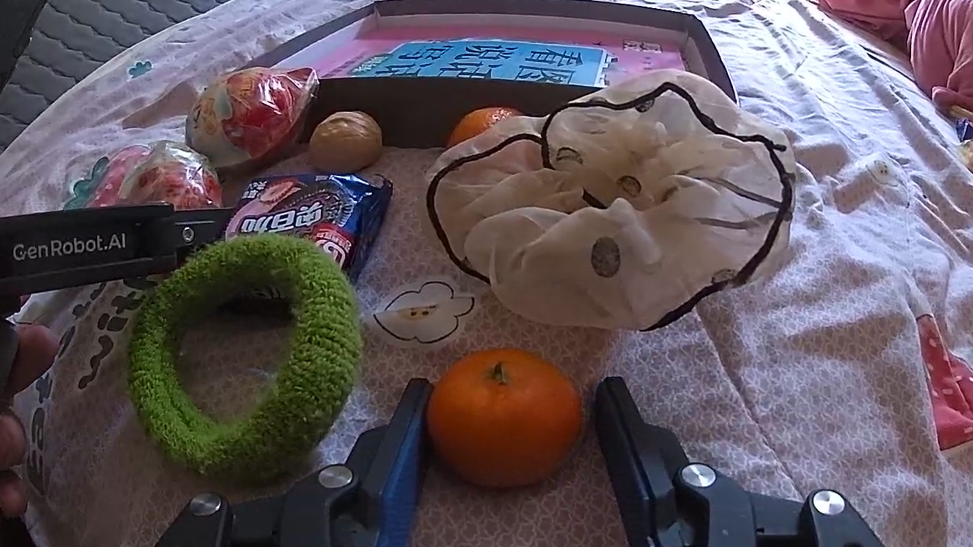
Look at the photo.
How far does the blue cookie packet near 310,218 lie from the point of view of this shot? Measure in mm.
Close to 145mm.

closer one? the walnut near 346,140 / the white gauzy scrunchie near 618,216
That would be the white gauzy scrunchie.

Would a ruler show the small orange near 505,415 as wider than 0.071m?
no

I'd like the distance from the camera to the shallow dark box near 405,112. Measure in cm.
That's 19.9cm.

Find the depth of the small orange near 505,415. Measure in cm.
Approximately 9.6cm.

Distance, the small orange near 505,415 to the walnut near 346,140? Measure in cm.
About 13.9cm apart.

